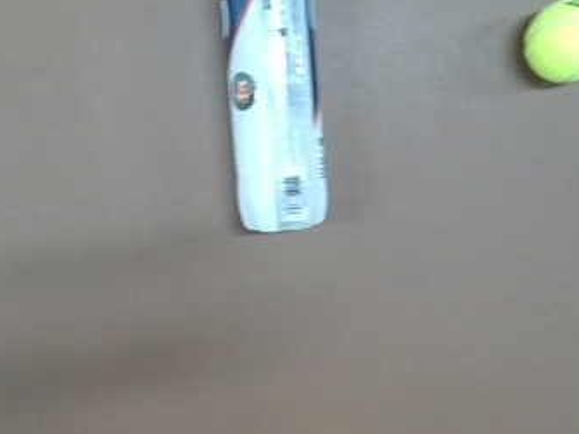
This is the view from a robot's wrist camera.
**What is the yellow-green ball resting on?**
A plain grey-brown surface

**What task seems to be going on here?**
Possibly picking up tennis items

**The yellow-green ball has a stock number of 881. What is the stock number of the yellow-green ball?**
881

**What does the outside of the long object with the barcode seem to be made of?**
It seems to be made of shiny plastic.

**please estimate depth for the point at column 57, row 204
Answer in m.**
The depth is 0.603 m.

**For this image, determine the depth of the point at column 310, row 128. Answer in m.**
Depth: 0.550 m.

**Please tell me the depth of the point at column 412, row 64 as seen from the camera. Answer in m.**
It's 0.611 m away.

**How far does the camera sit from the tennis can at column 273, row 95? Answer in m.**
The tennis can at column 273, row 95 sits about 0.539 m away.

